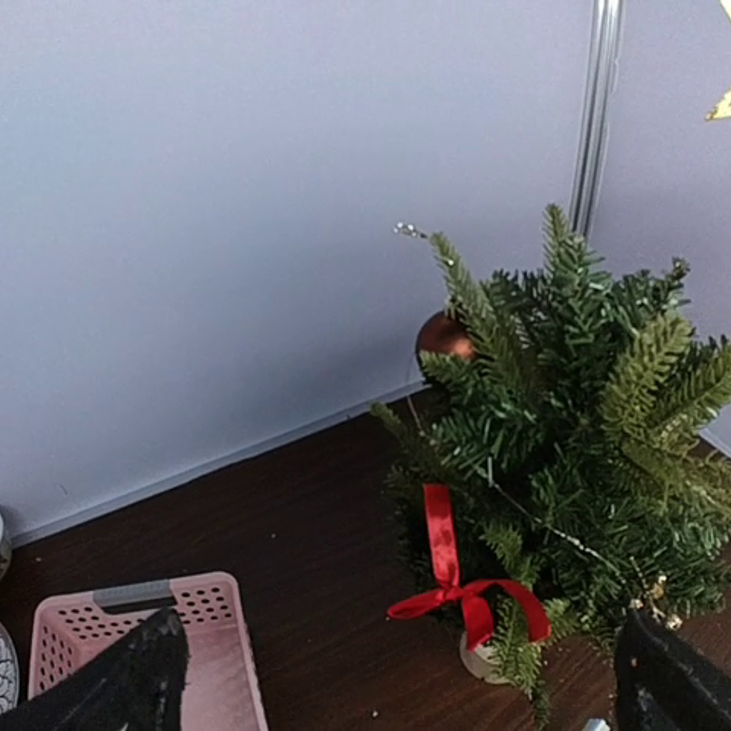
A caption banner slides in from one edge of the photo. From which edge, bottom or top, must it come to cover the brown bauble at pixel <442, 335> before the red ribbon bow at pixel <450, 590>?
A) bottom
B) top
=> B
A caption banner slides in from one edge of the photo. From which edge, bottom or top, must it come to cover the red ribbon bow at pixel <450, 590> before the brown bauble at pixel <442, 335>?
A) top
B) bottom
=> B
